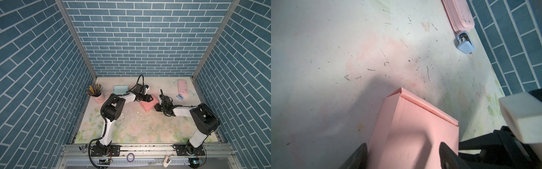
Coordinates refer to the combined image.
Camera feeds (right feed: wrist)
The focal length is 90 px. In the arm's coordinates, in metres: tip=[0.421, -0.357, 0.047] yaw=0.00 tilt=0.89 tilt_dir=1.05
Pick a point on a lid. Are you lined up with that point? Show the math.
Lid: at (417, 124)
Spot straight below the gripper: (401, 147)
Gap right in the picture ≈ 0.013 m
Gap up in the picture ≈ 0.020 m
Picture right, in the arm's axes = (cos(yaw), sin(yaw)) = (cos(0.00), sin(0.00)) = (1.000, 0.000)
Picture up, in the arm's axes = (-sin(yaw), cos(yaw)) = (0.000, 1.000)
Move = gap right · picture right + gap up · picture up = 0.013 · (1.000, 0.000) + 0.020 · (0.000, 1.000) = (0.013, 0.020) m
Target = tip + move = (0.421, -0.357) + (0.013, 0.020) = (0.434, -0.337) m
Distance to move = √(0.013² + 0.020²) = 0.024 m
Lined up (within 0.02 m)? 0.024 ≥ 0.02, so no
